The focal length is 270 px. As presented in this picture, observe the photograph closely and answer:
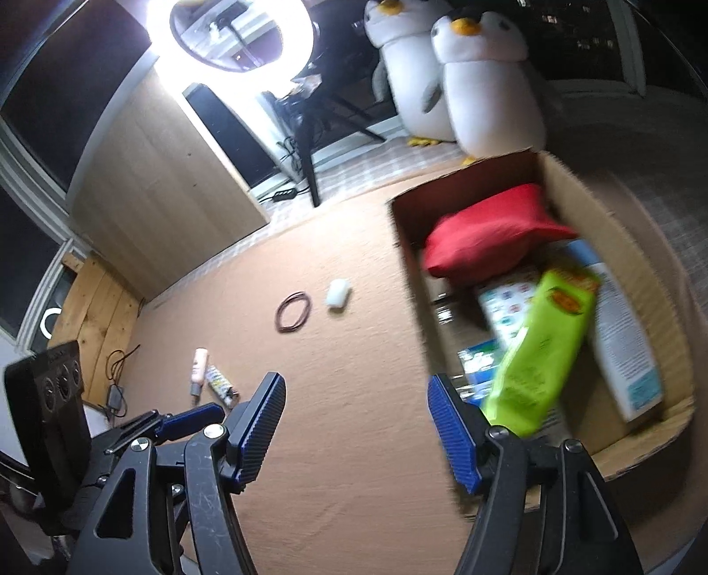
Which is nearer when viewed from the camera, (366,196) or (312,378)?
(312,378)

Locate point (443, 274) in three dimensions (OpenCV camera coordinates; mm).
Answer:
(65, -24, 192)

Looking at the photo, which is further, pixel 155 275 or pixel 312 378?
pixel 155 275

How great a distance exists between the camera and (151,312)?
2.043 feet

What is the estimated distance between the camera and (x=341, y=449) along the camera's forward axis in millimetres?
210

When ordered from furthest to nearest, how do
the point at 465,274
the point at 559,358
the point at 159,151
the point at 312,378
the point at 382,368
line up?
the point at 159,151 > the point at 312,378 > the point at 382,368 > the point at 465,274 > the point at 559,358

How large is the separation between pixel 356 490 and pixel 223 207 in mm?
501

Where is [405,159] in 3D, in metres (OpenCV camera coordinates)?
(0.081, -0.235, 0.383)

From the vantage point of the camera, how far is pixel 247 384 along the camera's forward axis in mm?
300

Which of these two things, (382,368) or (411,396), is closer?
(411,396)

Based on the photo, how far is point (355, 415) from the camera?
0.22m

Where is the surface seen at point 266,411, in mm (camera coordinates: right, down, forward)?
(-32, 38, 92)

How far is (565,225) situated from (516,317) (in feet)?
0.42

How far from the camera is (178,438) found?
167 millimetres

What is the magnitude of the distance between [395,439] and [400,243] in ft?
0.50

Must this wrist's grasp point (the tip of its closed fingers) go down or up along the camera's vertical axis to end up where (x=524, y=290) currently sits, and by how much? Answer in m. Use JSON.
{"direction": "up", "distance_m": 0.048}

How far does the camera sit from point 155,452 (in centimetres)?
6.0

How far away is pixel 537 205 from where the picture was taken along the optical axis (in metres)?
0.17

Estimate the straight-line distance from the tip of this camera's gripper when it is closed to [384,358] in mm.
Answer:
109

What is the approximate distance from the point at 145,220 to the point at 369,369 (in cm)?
60.2

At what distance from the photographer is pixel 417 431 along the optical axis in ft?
0.62

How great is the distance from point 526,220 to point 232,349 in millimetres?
362

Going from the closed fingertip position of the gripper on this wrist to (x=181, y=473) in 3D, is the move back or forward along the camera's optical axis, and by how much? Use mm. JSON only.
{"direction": "back", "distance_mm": 70}

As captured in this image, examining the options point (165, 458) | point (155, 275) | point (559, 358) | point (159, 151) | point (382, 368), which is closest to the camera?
point (165, 458)

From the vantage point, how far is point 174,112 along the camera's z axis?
0.30 metres

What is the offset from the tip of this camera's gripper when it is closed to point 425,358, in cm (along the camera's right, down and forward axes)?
(4.0, -0.7, 2.2)

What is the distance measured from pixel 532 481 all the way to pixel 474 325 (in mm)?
157
